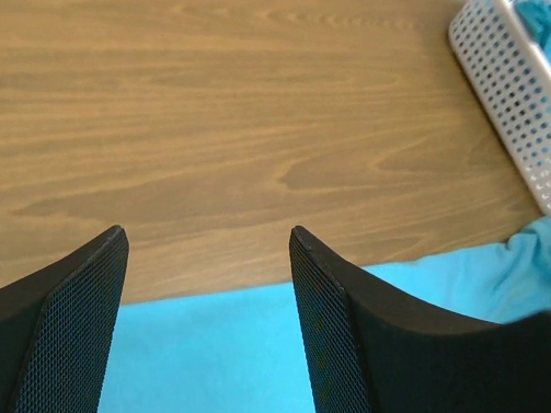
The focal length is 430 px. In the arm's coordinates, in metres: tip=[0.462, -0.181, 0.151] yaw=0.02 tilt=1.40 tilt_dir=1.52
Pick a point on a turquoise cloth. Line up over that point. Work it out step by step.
Turquoise cloth: pixel (210, 368)
Going straight down, the gripper lands at: (128, 312)
Offset right in the image ≈ 0.052 m
Offset up in the image ≈ -0.028 m
Image right, in the arm's axes = (cos(yaw), sin(yaw)) = (cos(0.02), sin(0.02)) = (1.000, 0.020)
Image up, in the arm's axes = (-sin(yaw), cos(yaw)) = (-0.020, 1.000)
Move = offset right × image right + offset up × image up = 0.052 × (1.000, 0.020) + (-0.028) × (-0.020, 1.000) = (0.053, -0.027) m
Goal = tip + move = (0.462, -0.181) + (0.053, -0.027) = (0.515, -0.208) m
Length of the move = √(0.053² + (-0.027)²) = 0.059 m
Lined up before the move (within 0.02 m)? 0.059 ≥ 0.02, so no
